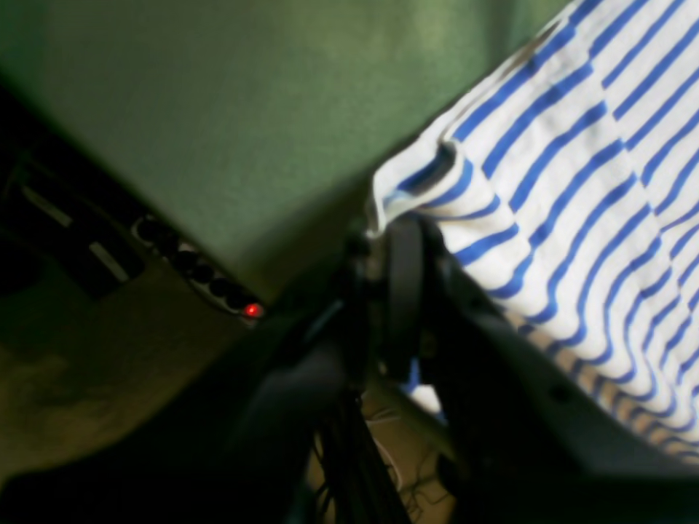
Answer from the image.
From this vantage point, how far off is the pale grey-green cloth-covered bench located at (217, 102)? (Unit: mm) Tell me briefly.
Roughly 154 mm from the viewpoint.
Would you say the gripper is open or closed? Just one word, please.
Closed
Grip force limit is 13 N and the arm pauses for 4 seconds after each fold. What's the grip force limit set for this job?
13 N
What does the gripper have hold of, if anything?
It is holding the edge of a white fabric with blue stripes.
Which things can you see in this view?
Striped cloth, green surface, dark gripper, power strip with a red light, cables
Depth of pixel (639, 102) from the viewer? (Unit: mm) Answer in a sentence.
It's 186 mm away.
